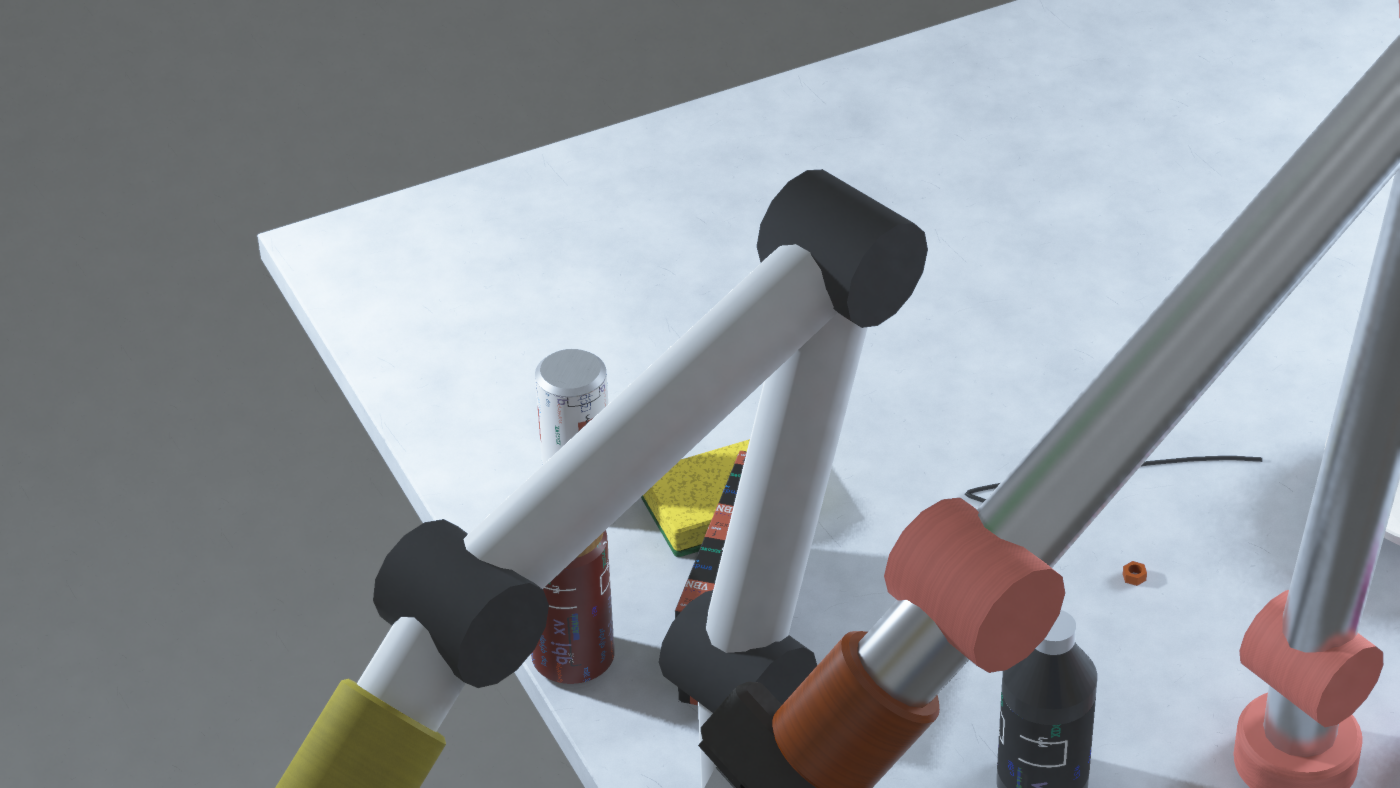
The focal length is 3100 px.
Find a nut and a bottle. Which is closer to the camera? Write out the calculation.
Nut: pixel (1134, 569), depth ≈ 230.1 cm
Bottle: pixel (1048, 714), depth ≈ 206.0 cm
Compare the depths: 206.0 < 230.1
Closer to the camera: bottle
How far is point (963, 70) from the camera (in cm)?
278.6
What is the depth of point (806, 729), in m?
1.661
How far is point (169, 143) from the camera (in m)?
4.267
